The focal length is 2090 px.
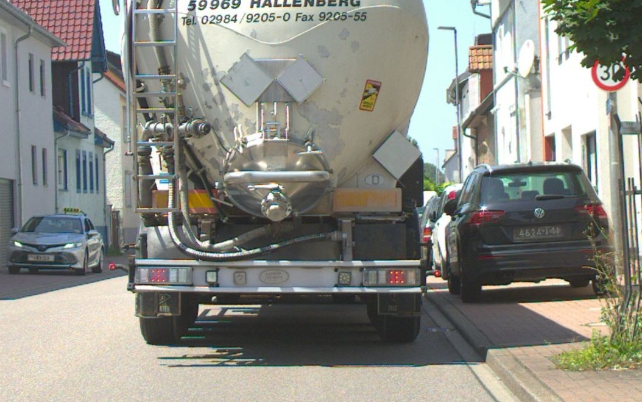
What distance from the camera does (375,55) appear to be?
16.2 meters

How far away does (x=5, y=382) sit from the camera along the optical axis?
15.5 m

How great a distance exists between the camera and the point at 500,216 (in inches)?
957

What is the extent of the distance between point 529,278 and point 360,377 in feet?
29.9

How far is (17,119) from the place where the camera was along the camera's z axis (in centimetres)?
5488

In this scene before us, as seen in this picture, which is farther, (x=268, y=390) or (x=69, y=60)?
(x=69, y=60)

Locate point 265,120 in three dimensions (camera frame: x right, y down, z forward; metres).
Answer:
(-0.42, -0.61, 16.04)

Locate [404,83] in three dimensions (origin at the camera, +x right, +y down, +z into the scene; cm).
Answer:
(65, -91, 1642)

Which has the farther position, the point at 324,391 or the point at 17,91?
the point at 17,91

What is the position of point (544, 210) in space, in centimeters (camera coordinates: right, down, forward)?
(258, 10, 2422)

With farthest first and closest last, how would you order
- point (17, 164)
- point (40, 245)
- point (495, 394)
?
1. point (17, 164)
2. point (40, 245)
3. point (495, 394)

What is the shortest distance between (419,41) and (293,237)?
1.82 metres

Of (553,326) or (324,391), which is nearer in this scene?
(324,391)

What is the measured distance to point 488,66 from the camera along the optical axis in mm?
79093

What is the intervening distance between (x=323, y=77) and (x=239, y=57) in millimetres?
672

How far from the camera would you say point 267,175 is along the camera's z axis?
15.7 m

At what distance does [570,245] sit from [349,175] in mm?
8207

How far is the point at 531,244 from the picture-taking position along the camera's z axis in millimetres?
24052

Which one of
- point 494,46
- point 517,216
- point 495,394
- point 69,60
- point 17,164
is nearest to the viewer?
point 495,394

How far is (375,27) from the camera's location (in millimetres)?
16152

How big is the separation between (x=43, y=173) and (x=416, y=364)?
143 feet

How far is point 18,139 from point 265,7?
39.4 metres

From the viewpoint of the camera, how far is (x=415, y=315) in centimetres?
1813
